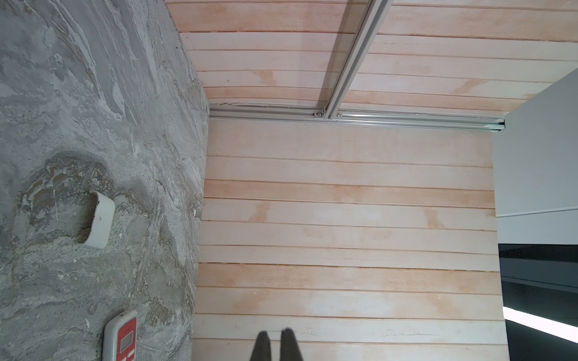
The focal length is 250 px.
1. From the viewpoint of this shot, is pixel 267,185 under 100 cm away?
Yes
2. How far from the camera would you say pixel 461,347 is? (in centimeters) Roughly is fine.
76 cm
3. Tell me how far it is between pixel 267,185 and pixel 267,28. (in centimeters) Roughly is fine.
40 cm
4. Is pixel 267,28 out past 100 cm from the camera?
No
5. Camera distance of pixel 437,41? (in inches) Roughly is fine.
24 in
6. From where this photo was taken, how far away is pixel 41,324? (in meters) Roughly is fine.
0.20 m
